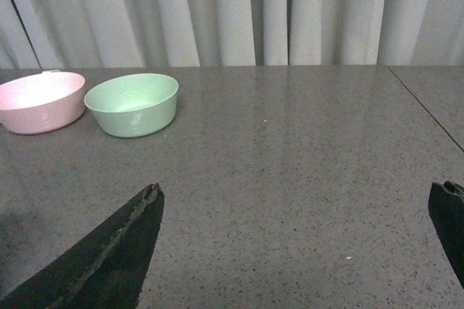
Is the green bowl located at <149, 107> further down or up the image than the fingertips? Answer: up
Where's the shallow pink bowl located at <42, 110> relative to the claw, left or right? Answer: left
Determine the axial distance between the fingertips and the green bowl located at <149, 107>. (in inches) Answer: 10.6 in
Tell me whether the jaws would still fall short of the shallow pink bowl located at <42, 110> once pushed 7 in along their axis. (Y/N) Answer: Y
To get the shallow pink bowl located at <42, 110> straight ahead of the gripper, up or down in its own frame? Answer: down
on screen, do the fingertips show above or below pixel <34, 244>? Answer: above
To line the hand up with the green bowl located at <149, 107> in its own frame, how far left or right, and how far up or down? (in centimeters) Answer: 14.4 cm to the left, 11.6 cm down
